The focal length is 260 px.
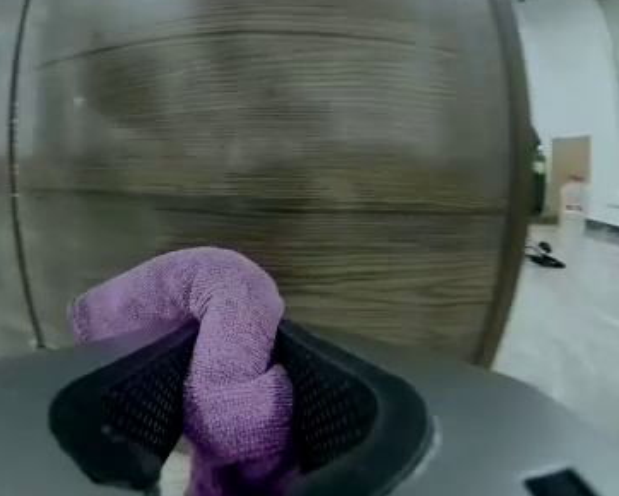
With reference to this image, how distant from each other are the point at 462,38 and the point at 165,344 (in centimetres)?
22.4

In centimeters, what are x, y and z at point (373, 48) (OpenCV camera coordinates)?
(4.3, -11.1, 12.6)

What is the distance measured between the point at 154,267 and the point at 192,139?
0.269 ft

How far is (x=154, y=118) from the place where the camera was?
12.4cm

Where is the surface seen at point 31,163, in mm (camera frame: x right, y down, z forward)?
(-210, -57, 120)

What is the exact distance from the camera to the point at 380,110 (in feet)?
0.45

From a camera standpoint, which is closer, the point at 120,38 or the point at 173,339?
the point at 173,339

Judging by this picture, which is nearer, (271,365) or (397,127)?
(271,365)

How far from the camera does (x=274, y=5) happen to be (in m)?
0.11

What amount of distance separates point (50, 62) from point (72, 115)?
5.3 cm

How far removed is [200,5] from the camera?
10.4 centimetres

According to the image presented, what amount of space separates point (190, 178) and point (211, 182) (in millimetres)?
13

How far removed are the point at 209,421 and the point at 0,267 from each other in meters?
0.26

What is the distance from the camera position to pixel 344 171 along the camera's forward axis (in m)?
0.15

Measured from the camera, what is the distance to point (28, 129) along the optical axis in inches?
4.30

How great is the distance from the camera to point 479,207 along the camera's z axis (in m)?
0.16

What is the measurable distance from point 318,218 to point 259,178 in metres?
0.04

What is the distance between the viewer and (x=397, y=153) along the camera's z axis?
146mm

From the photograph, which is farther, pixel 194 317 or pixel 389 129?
pixel 389 129

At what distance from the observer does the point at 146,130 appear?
12.6 cm

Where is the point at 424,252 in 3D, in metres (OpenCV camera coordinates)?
(0.074, 0.004, 0.169)
